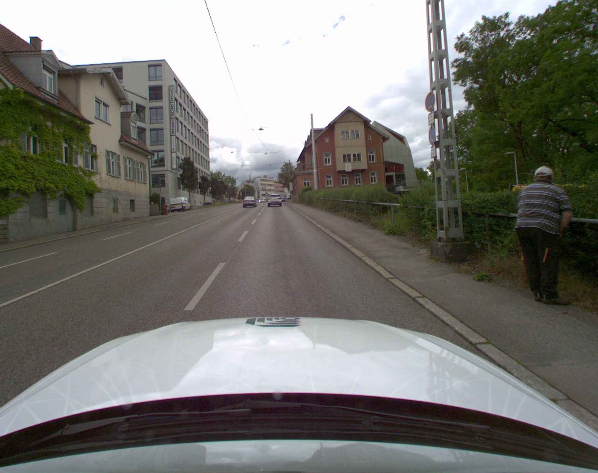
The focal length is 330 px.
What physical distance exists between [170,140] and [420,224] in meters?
49.0

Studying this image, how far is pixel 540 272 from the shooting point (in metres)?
4.59

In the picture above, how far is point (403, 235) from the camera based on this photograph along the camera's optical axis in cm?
1036

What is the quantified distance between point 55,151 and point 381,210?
55.8 feet

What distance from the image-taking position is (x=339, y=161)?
49.0 metres

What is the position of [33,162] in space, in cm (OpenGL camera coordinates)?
(-1307, 353, -1483)

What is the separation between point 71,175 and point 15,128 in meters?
4.52

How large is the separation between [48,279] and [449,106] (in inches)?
344

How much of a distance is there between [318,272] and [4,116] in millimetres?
16079

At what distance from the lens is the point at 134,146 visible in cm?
2593

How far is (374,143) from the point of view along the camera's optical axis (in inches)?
1991

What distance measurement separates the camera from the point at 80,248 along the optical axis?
10976 mm

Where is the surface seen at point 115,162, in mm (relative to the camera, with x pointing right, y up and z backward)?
(-13858, 5493, -23345)

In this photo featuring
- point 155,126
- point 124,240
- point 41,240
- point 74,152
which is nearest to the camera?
point 124,240

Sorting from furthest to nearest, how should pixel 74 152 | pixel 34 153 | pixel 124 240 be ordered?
pixel 74 152 > pixel 34 153 > pixel 124 240

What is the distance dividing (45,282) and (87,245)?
6.32 meters

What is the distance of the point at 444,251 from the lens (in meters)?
6.64

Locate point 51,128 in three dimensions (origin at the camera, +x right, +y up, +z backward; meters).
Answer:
(-13.38, 5.68, -16.16)

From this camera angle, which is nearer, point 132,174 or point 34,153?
point 34,153

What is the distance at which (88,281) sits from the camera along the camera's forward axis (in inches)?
241

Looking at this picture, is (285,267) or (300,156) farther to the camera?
(300,156)

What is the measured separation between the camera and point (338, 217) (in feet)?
58.6
